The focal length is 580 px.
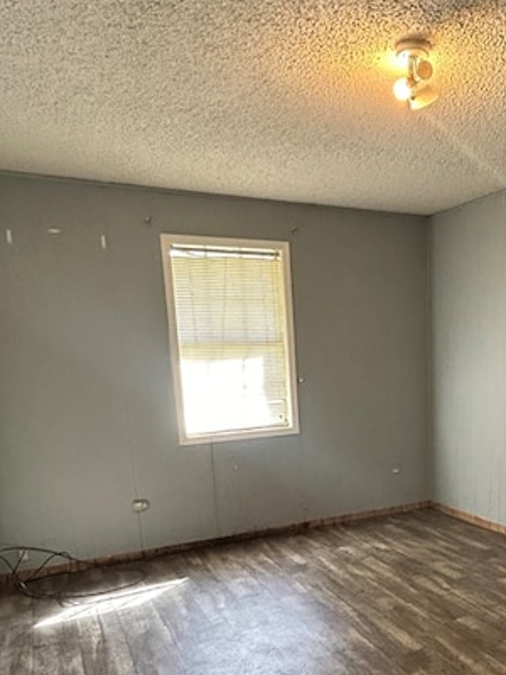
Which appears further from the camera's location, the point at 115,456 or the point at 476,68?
the point at 115,456

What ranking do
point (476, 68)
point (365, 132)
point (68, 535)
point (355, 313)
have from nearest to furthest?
point (476, 68)
point (365, 132)
point (68, 535)
point (355, 313)

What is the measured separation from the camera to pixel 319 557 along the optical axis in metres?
3.76

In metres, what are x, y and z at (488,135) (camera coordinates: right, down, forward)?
(1.23, -0.99, 3.11)

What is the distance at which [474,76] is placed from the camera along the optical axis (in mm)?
2487

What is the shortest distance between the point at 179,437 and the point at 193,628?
1.57 meters

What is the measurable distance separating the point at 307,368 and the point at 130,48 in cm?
255

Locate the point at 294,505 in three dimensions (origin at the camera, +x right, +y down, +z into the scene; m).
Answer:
(0.33, 1.34, 4.44)

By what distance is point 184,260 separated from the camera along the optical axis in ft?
14.2

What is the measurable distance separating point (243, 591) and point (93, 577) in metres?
1.08

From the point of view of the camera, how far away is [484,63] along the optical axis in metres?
2.38

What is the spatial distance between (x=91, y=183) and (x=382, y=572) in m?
3.05

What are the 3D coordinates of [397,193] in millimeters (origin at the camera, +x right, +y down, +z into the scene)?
(1041, -953, 4274)

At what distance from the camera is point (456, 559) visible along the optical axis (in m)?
3.47

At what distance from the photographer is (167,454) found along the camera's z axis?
4179 mm

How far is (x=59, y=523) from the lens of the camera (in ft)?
12.8

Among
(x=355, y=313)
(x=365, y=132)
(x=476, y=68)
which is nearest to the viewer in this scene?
(x=476, y=68)

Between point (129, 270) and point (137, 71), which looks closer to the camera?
point (137, 71)

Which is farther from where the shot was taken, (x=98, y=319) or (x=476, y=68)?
(x=98, y=319)

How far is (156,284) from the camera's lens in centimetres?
424

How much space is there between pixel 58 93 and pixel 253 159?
1106mm

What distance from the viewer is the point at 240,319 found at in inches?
174

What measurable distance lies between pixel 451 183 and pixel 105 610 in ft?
11.2
